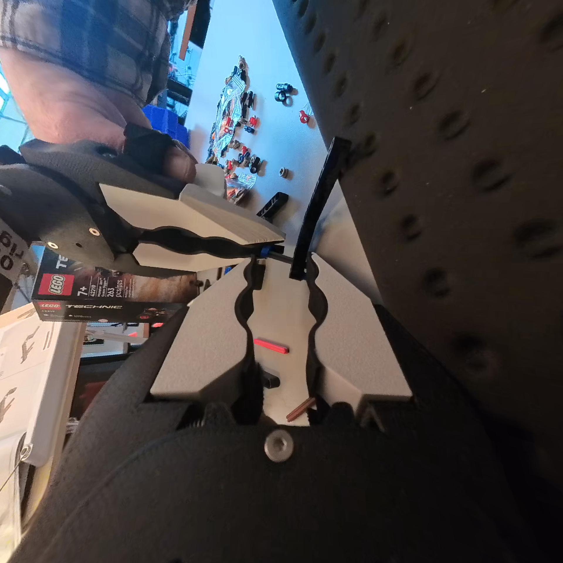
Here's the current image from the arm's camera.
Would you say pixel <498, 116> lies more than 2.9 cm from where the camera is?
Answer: yes
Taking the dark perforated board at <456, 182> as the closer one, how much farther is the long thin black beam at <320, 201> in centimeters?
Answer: 5.7
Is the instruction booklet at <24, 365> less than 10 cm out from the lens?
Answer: no
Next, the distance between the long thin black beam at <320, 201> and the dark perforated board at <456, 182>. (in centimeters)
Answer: 6.7
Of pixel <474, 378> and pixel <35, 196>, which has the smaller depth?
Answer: pixel <474, 378>
